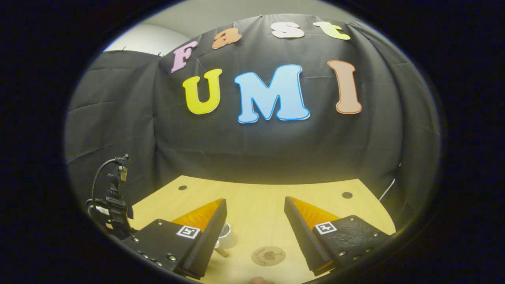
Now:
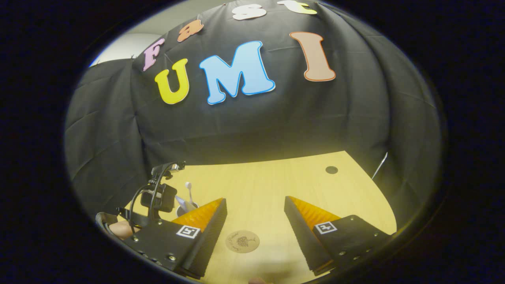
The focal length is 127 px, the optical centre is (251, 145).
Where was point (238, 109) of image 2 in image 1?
[269, 132]
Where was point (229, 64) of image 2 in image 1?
[267, 85]
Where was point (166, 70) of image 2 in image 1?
[197, 77]
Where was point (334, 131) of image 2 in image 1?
[353, 160]
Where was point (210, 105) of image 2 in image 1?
[241, 123]
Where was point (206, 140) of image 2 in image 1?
[228, 157]
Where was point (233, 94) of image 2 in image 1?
[267, 116]
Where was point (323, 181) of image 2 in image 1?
[339, 204]
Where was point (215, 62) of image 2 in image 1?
[252, 79]
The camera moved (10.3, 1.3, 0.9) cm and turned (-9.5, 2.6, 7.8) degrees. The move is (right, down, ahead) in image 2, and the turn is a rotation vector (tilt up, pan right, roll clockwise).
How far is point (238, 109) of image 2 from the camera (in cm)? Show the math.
Match in image 1: (269, 132)
Lens distortion: too large to triangulate
Depth by eye ≈ 56.9 cm
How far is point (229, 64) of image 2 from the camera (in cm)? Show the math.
Match in image 1: (267, 85)
Lens distortion: too large to triangulate
Depth by eye ≈ 47.4 cm
